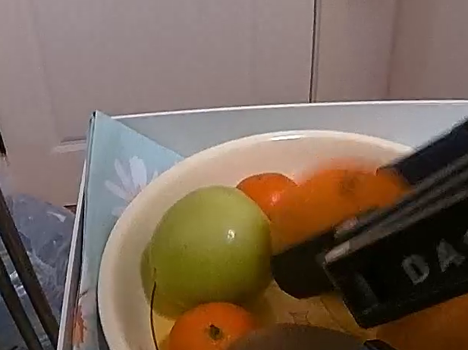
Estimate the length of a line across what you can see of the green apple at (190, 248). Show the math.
Actual size: about 5.0 cm
Opposite edges: (148, 254), (269, 239)
Size in the image = sqrt((269 - 148)^2 + (254 - 239)^2) = 122 px
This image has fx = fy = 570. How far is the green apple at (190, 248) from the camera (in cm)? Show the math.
Depth = focal length * actual size / size in the image = 570 * 5.0 / 122 = 23.4 cm
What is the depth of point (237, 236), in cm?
22.7
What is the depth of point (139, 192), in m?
0.279
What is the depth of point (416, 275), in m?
0.111
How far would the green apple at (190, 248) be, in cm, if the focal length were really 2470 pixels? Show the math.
Depth = focal length * actual size / size in the image = 2470 * 5.0 / 122 = 101.2 cm
